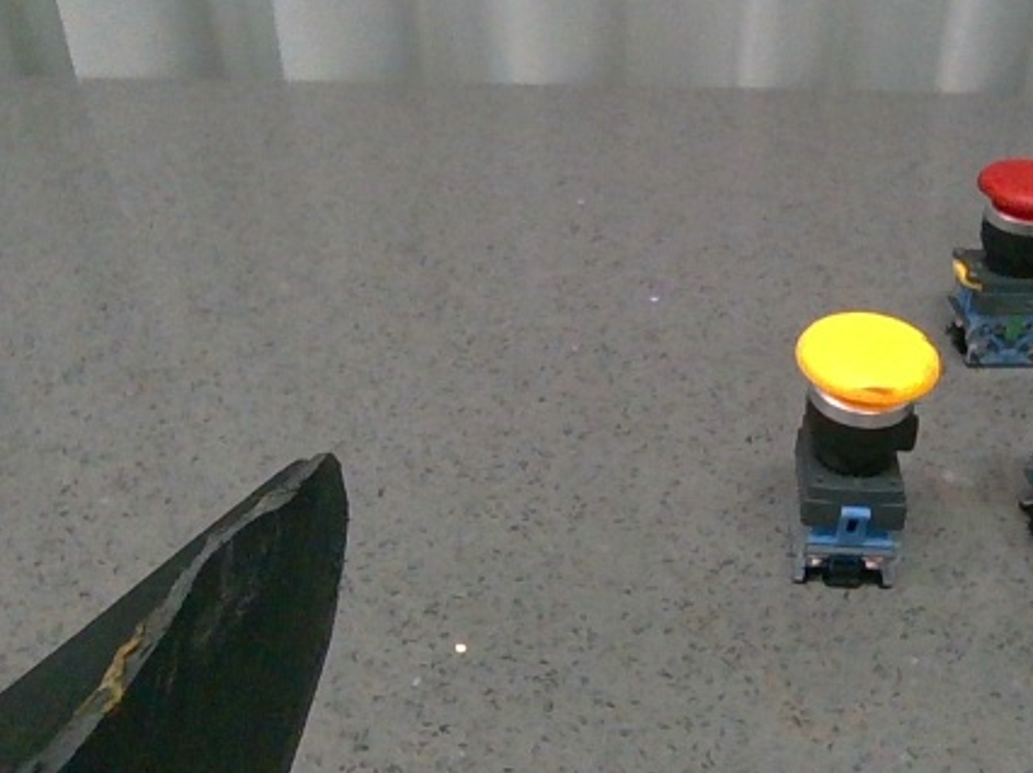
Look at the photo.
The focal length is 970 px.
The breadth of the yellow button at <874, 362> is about 3.8 centimetres.
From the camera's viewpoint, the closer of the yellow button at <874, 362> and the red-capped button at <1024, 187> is the yellow button.
